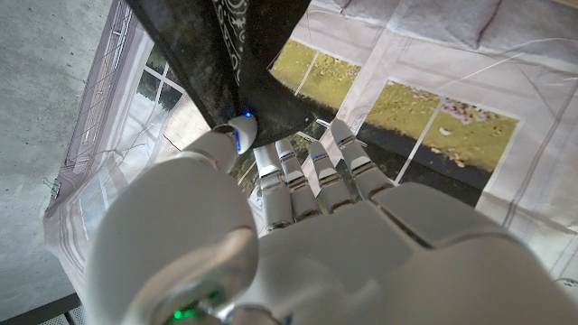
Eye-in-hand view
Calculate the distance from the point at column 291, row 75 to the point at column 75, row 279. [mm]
The distance is about 643 millimeters.
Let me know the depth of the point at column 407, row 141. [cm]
26 centimeters.
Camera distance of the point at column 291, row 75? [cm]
It's 35 centimeters away.
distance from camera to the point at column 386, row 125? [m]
Roughly 0.28 meters from the viewpoint.
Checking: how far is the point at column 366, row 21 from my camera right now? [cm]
Maybe 31 centimeters.
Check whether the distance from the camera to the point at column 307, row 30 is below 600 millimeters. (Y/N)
Y
